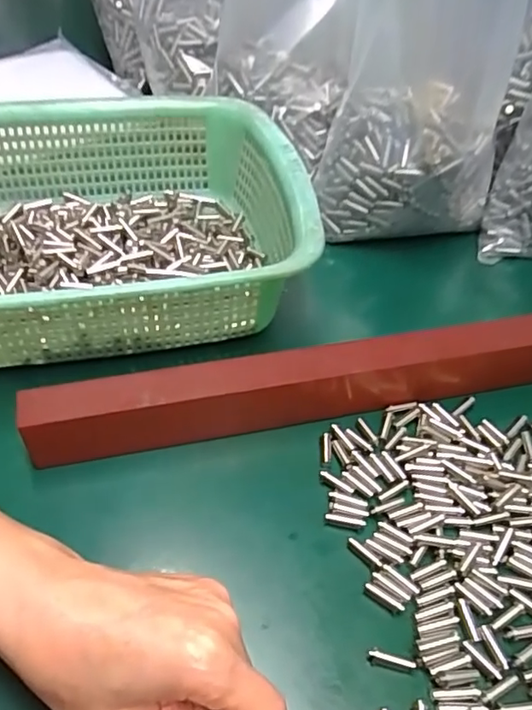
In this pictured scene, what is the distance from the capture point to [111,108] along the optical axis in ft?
1.540

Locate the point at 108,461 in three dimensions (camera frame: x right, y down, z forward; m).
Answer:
(-0.091, 0.063, 0.320)

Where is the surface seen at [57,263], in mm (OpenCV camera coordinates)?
(-135, -54, 382)

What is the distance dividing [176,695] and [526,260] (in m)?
0.434

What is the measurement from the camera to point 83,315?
1.094ft

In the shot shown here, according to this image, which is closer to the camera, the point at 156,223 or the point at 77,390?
the point at 77,390

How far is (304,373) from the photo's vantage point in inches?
12.76

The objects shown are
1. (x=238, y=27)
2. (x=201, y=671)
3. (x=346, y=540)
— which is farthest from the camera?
(x=238, y=27)

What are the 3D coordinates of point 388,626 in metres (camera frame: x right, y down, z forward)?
(0.058, 0.130, 0.252)

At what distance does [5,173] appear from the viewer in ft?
1.538

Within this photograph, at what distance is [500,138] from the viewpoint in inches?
20.67

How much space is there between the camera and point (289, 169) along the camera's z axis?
414 millimetres

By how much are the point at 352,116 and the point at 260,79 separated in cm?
9.5

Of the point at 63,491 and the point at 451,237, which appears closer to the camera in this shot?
the point at 63,491

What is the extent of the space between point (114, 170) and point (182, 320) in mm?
192

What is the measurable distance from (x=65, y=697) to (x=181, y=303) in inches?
8.78

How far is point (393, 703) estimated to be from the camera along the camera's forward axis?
0.227m

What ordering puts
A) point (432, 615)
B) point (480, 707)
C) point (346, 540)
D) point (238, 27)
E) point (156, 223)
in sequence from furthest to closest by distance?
1. point (238, 27)
2. point (156, 223)
3. point (346, 540)
4. point (432, 615)
5. point (480, 707)

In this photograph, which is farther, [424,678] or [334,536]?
[334,536]

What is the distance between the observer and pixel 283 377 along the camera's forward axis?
322mm

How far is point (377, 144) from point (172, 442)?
10.66 inches

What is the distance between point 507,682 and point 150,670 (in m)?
0.162

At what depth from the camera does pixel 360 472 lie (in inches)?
12.36
